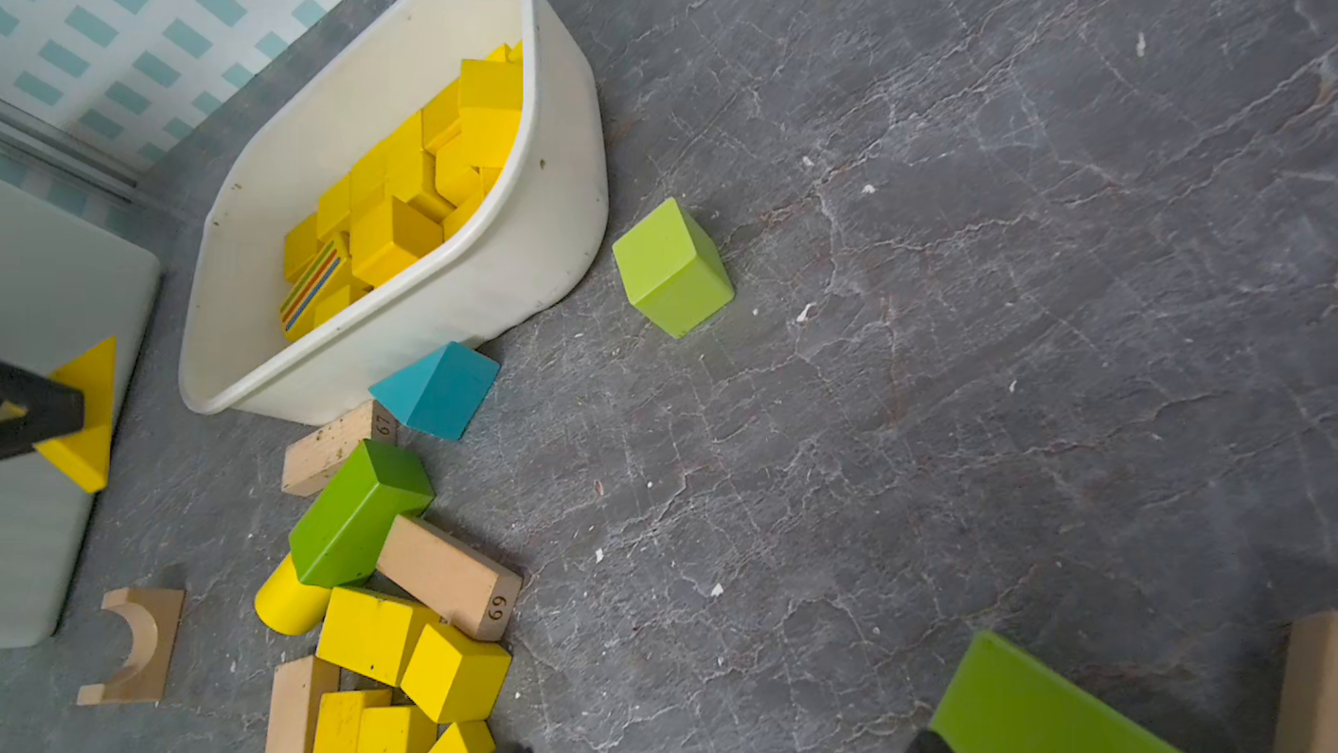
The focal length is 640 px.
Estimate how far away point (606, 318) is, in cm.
27.7
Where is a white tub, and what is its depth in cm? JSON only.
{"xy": [517, 256], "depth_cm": 25.4}
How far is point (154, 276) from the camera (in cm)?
56.1
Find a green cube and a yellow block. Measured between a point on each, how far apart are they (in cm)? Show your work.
Green cube: pixel (669, 260), depth ≈ 22.6 cm
Yellow block: pixel (454, 674), depth ≈ 23.2 cm
Difference in the image plane ≈ 16.0 cm
Depth difference = 23.2 - 22.6 = 0.6 cm
Total distance = √(difference in the image plane² + depth difference²) = √(16.0² + 0.6²) = 16.0 cm
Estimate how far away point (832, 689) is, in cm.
18.8
